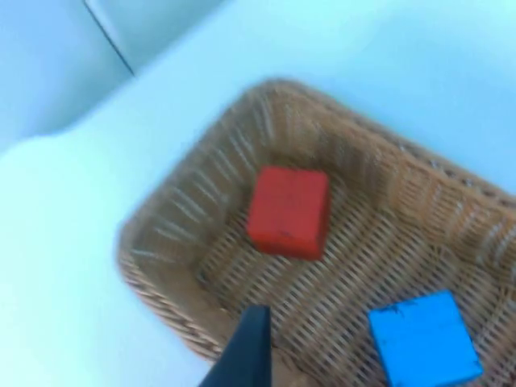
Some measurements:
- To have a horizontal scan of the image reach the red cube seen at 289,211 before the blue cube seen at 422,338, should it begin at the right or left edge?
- left
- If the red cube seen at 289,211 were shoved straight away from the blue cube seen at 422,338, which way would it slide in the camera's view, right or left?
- left
